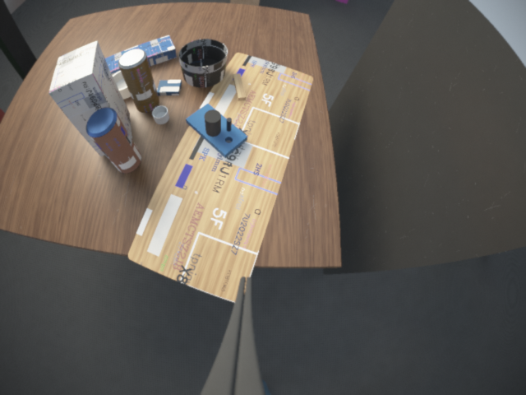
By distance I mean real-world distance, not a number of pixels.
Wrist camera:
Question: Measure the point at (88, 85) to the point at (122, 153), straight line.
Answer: 12 centimetres.

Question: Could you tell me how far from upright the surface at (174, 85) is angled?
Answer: 89°.

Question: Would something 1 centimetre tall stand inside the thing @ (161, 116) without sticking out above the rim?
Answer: Yes.

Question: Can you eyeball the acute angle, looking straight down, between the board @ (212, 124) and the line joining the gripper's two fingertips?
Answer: 40°.

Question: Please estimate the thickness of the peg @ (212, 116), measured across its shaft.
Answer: 3 centimetres.

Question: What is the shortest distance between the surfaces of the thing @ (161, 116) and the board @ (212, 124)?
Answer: 4 centimetres.

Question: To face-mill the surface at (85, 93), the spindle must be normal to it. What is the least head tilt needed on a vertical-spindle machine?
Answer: 90°.

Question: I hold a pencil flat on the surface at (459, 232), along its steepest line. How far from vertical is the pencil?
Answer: 0°.

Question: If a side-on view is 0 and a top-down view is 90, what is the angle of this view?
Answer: 70°.

